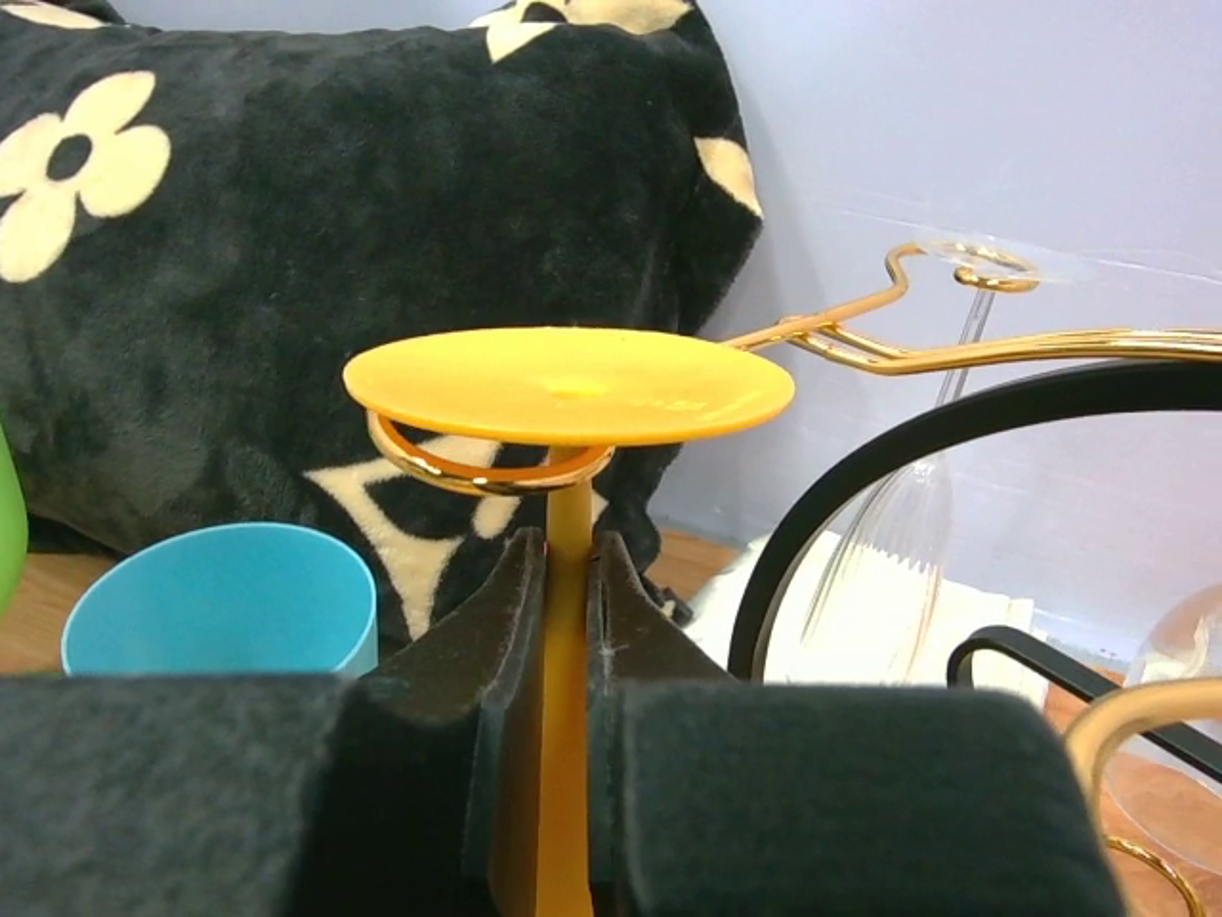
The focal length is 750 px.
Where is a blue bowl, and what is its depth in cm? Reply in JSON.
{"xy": [249, 597], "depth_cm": 25.0}
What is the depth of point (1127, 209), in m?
0.40
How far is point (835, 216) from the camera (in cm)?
45.7
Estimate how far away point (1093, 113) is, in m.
0.38
